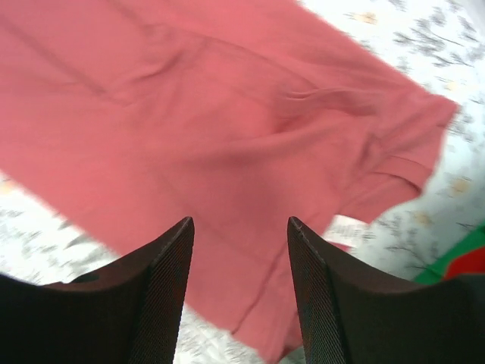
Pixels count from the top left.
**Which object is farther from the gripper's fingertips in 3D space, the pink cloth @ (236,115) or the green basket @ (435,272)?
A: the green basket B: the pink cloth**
A

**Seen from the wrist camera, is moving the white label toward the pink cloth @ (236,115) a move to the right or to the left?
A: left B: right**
A

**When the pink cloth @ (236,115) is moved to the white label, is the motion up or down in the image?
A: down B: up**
A

